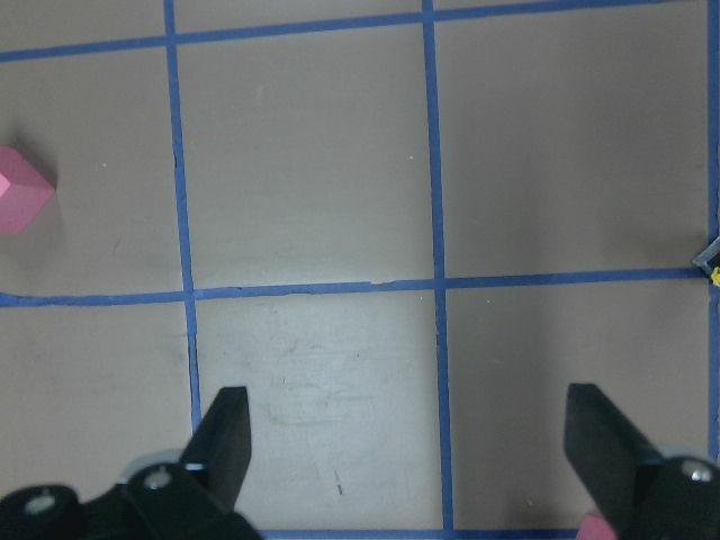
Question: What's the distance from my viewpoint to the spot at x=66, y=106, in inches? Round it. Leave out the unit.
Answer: 20

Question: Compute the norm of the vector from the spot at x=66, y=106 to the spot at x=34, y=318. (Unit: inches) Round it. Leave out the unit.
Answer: 8

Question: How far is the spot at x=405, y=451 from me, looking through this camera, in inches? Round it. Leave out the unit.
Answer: 20

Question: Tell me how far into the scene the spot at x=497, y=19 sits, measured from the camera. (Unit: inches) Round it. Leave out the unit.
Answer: 18

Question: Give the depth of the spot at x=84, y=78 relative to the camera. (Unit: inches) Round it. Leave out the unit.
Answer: 20

